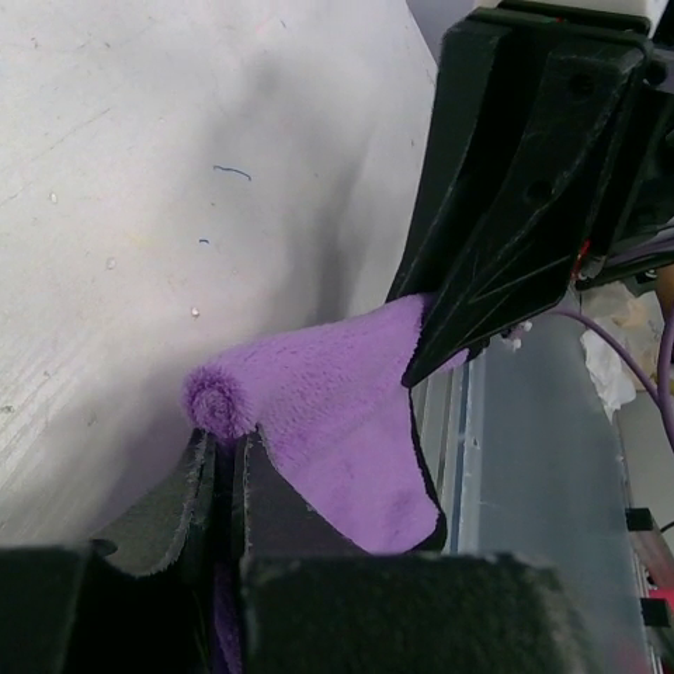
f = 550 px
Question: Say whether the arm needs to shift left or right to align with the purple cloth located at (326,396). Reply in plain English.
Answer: Right, judging by the image.

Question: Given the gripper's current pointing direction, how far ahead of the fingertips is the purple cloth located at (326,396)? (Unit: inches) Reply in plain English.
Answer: 0.6 in or so.

